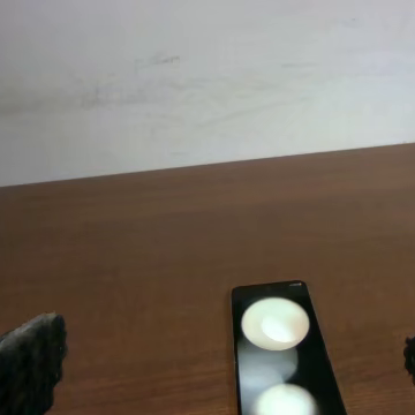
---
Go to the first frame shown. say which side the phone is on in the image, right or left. Right.
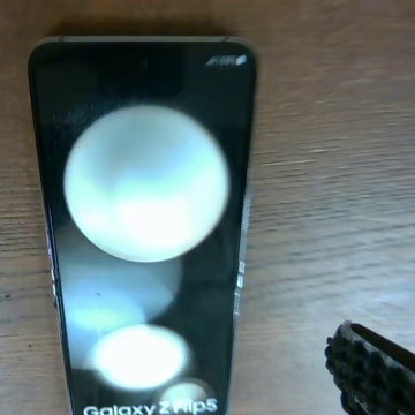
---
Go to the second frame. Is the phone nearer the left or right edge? Left.
